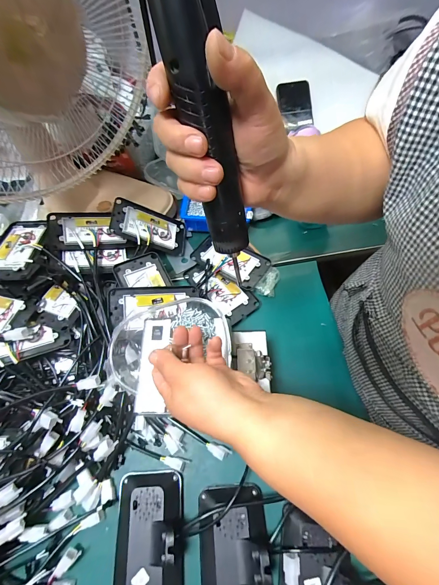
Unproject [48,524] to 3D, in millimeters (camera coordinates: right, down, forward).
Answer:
(-248, 337, 403)

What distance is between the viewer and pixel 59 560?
15.34 inches

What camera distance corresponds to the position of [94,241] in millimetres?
526

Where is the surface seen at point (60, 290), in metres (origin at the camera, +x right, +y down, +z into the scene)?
(-0.287, -0.004, 0.502)

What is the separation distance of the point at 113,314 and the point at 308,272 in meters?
0.381

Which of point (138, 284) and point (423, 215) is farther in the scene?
point (138, 284)

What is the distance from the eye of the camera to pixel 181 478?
0.424 metres

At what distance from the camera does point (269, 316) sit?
53.1cm

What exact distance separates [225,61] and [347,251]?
523 millimetres

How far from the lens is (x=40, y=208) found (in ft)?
1.870

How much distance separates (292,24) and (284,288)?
727 millimetres

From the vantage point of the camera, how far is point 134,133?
2.002ft

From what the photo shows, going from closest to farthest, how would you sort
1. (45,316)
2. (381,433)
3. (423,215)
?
(423,215)
(381,433)
(45,316)

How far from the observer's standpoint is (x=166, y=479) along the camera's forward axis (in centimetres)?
42.3

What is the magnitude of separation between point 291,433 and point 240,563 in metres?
0.290

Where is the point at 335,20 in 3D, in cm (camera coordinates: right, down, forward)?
(30.5, -71.5, 73.0)

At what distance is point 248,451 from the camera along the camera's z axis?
8.77 inches

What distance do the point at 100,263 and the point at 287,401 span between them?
0.421m

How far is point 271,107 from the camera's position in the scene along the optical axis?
186 mm

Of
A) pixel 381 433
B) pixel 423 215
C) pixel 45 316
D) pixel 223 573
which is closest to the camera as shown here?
pixel 423 215

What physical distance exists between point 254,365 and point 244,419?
17.4cm

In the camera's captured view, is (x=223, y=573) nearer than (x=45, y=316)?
Yes

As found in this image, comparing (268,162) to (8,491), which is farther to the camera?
(8,491)
